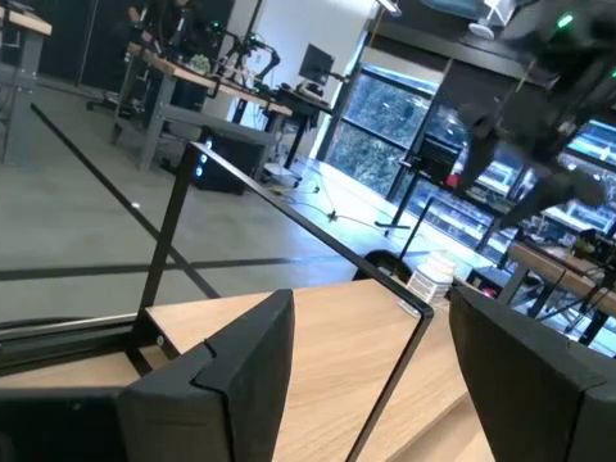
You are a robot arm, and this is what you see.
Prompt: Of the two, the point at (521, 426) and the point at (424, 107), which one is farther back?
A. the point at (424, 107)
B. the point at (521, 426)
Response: A.

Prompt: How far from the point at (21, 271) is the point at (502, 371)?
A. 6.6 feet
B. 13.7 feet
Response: A.

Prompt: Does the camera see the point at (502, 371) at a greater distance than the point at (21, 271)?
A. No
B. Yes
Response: A.

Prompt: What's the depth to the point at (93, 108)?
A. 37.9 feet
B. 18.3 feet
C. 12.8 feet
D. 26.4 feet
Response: C.

